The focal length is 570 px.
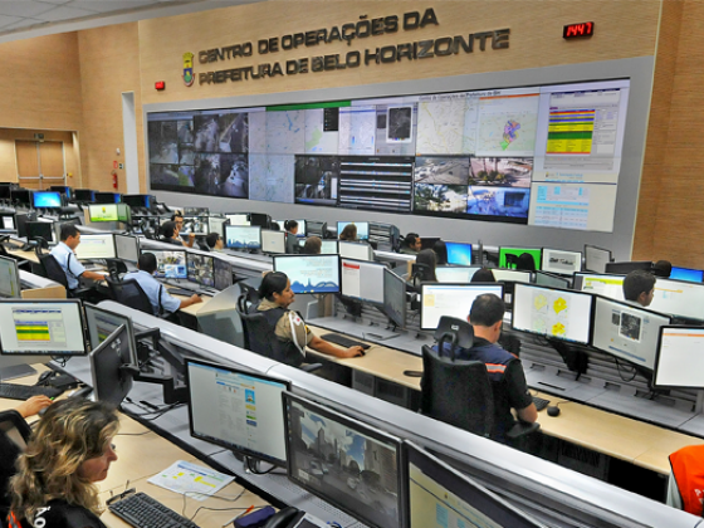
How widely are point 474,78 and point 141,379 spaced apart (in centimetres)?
776

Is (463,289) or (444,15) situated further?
(444,15)

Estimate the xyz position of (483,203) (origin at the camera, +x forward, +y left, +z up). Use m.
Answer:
(9.15, -2.08, 0.97)

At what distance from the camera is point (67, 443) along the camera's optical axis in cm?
161

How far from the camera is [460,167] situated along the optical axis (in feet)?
30.6

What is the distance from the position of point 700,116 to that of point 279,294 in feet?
23.1

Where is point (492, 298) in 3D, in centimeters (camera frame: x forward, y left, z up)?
(317, -77, -19)

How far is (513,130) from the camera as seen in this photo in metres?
8.70

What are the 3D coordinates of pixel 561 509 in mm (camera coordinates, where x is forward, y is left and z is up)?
(1518, -547, -645)

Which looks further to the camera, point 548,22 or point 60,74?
point 60,74

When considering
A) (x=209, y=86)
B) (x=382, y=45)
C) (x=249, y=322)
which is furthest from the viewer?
(x=209, y=86)

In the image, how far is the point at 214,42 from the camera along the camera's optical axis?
13341 mm

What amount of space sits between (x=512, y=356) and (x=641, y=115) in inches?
239

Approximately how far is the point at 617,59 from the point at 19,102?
17791mm

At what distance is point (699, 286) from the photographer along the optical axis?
4.22 m

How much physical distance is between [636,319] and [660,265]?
2.76 metres

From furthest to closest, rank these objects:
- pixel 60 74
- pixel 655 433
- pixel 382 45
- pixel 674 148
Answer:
pixel 60 74 → pixel 382 45 → pixel 674 148 → pixel 655 433

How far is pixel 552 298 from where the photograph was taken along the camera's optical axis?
368 cm

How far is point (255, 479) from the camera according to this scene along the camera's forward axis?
2202mm

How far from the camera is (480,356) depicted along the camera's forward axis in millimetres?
2891

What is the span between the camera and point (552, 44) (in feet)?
26.9

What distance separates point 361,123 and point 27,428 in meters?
9.16

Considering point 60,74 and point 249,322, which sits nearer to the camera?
point 249,322
